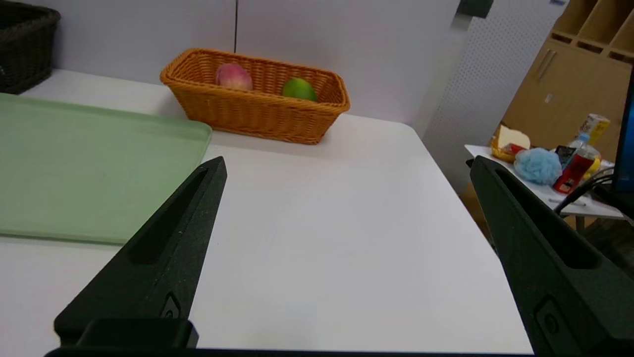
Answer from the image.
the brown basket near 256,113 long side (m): 0.265
